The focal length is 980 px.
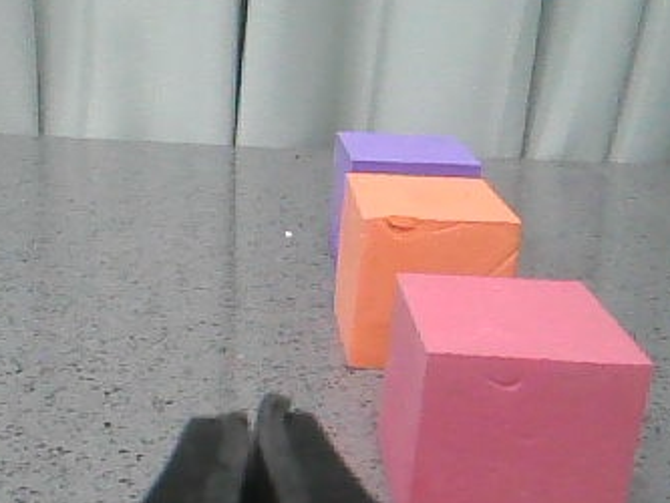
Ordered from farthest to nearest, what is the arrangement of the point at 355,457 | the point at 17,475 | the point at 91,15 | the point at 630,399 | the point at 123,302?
the point at 91,15 > the point at 123,302 > the point at 355,457 > the point at 17,475 > the point at 630,399

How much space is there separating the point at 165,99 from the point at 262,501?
0.627m

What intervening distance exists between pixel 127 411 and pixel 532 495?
0.138 m

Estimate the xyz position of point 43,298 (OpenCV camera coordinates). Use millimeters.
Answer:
(-127, 21, 420)

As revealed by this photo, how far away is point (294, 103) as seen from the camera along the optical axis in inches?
28.25

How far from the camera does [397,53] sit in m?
0.712

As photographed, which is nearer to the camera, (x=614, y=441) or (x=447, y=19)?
(x=614, y=441)

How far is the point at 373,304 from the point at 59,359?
0.395ft

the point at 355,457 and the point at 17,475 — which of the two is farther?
the point at 355,457

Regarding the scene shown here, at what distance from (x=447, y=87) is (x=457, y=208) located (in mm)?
353

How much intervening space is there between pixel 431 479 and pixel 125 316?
0.183 meters

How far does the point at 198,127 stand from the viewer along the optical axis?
716 mm

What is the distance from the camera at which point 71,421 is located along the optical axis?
1.060 ft

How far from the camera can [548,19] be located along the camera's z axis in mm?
725

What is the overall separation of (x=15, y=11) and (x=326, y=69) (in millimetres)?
224

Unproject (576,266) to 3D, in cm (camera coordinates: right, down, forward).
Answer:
(12.3, 0.8, 51.9)

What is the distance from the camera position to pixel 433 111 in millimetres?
724

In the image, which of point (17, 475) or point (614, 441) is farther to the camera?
point (17, 475)

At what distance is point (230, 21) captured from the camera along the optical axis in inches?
27.21

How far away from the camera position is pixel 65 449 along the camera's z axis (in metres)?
0.306

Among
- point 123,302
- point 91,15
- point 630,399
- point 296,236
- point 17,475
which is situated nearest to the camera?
point 630,399

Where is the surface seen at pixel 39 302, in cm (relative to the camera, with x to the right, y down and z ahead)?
(-12.7, 2.2, 41.5)

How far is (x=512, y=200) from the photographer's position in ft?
2.072
